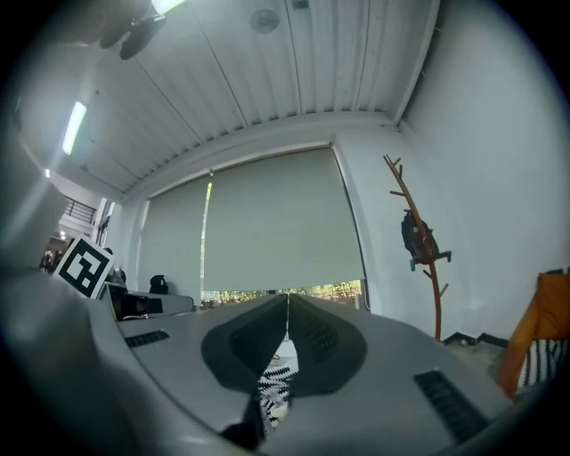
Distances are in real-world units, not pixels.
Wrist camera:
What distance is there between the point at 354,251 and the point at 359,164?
approx. 0.90 m
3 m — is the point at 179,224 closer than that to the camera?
yes
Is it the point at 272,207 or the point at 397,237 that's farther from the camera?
the point at 272,207
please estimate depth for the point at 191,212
approx. 1.68 m
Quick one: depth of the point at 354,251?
approx. 1.20 m
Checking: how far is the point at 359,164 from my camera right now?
approx. 1.23 m
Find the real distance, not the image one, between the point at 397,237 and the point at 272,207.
approx. 1.26 m
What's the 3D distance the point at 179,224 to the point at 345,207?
approx. 2.21 m
